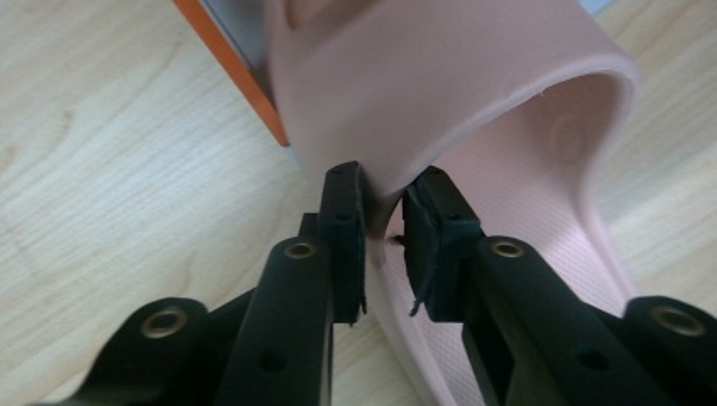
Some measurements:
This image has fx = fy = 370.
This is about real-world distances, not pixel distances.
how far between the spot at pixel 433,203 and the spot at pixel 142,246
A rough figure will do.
The distance is about 0.16 meters.
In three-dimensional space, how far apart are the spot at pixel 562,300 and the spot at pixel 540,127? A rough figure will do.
About 0.13 meters.
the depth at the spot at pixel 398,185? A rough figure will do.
Estimated at 0.10 meters.
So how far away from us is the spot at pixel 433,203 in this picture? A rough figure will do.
About 0.09 meters.
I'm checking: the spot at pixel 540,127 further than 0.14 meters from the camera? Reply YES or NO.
YES.
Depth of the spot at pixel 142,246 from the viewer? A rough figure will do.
Roughly 0.18 meters from the viewpoint.
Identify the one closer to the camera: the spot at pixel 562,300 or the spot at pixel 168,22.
The spot at pixel 562,300.
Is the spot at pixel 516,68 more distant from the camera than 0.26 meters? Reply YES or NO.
NO.
